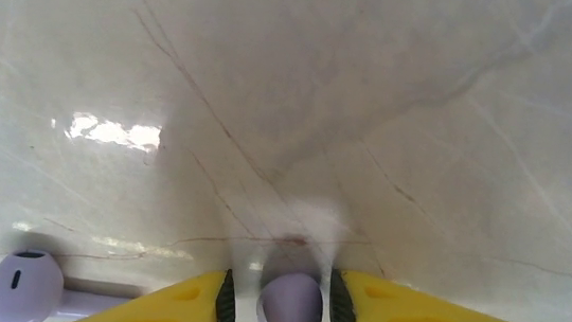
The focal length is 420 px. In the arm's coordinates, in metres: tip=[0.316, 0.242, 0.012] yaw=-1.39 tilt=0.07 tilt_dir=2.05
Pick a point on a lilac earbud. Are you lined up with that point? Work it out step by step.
Lilac earbud: pixel (27, 293)
Where the gripper would land: (281, 292)
Error right in the image ≈ -0.053 m
Error up in the image ≈ 0.004 m
Image right, in the arm's axes = (cos(yaw), sin(yaw)) = (cos(-1.39), sin(-1.39)) = (0.180, -0.984)
Image up, in the arm's axes = (-sin(yaw), cos(yaw)) = (0.984, 0.180)
Move = error right × image right + error up × image up = -0.053 × (0.180, -0.984) + 0.004 × (0.984, 0.180) = (-0.006, 0.053) m
New position = tip + move = (0.316, 0.242) + (-0.006, 0.053) = (0.310, 0.295) m
Distance to move = √((-0.006)² + 0.053²) = 0.053 m
Lined up (within 0.02 m)? 0.053 ≥ 0.02, so no
